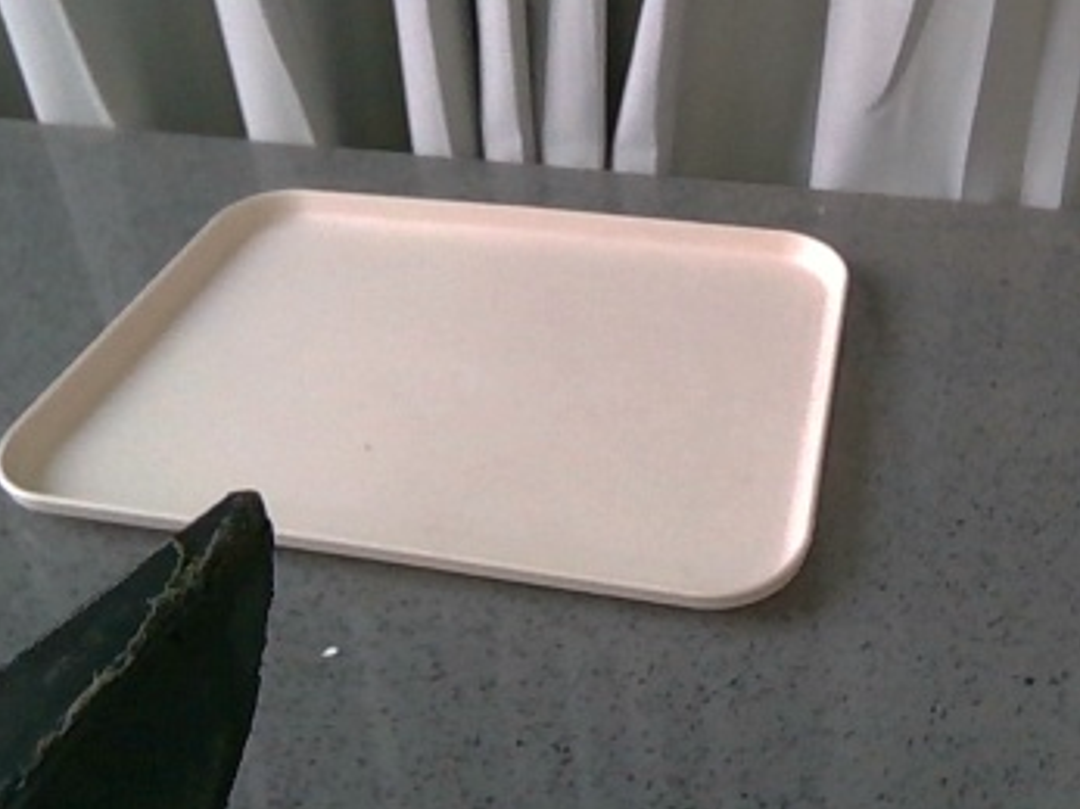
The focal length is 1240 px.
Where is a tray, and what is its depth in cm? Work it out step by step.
Pixel: (577, 399)
Edges: (105, 332), (824, 431)
Size in pixels = √((824 − 105)² + (431 − 332)²) = 726 px
Physical size ≈ 30.6 cm
Distance from the camera = focal length × physical size / size in pixels = 1240 × 30.6 / 726 = 52.3 cm
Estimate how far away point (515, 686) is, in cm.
38.4
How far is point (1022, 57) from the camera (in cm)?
57.5
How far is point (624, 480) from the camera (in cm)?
45.8
